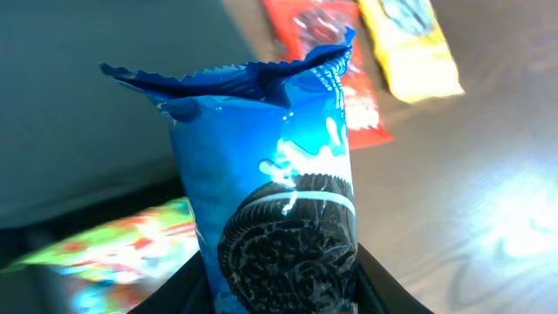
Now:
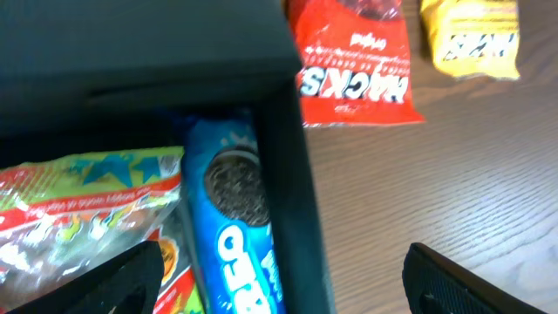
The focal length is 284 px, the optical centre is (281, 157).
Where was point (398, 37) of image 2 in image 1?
[362, 84]
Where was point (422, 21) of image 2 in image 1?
[379, 66]
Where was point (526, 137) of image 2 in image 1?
[482, 134]
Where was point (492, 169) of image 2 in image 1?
[460, 164]
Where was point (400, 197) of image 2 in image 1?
[391, 197]
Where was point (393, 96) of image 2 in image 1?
[369, 125]
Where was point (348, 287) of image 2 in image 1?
hidden
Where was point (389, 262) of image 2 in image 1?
[393, 249]
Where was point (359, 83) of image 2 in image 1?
hidden
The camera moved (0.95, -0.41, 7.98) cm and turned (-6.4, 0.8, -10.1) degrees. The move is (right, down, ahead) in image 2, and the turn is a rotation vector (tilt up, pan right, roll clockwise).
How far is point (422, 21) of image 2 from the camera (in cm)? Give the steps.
Same point in image 1: (379, 66)
Lens distortion: small
With the camera's turn undone = (379, 66) rotated by (6.4, -0.8, 10.1) degrees = (396, 50)
Shift in y = 50 - 21 = 29 px
Pixels from centre = 50 - 157 = -107 px
Depth = (focal length · move down - pixels from centre · move ahead) / shift = (284 · (-0.41) - (-107) · 7.98) / 29 = (-116.44 - (-853.86)) / 29 = 737.42 / 29 = 25.4 cm
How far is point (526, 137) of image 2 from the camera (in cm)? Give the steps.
Same point in image 1: (482, 134)
Lens distortion: small
With the camera's turn undone = (482, 134) rotated by (6.4, -0.8, 10.1) degrees = (481, 138)
Shift in x = 481 - 526 = -45 px
Pixels from centre = 481 - 281 = 200 px
Depth = (focal length · move right - pixels from centre · move ahead) / shift = (284 · 0.95 - 200 · 7.98) / (-45) = (269.8 - 1596) / (-45) = -1326.2 / (-45) = 29.5 cm
